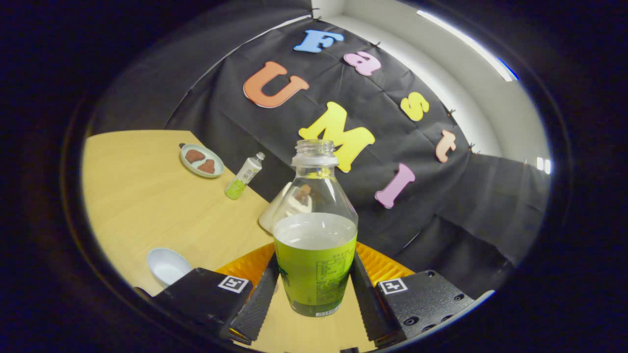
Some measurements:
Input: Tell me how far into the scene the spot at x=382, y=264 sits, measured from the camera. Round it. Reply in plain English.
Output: About 9 centimetres.
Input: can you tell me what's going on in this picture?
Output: a gripper is holding an open bottle with a green label over a wooden table, with colorful letters spelling "fast umi" on a black backdrop behind it.
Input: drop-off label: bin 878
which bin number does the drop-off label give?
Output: bin 878
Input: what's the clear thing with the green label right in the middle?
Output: it's a plastic bottle with no cap on.
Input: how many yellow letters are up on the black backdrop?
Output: there are two yellow letters, the m and the s.
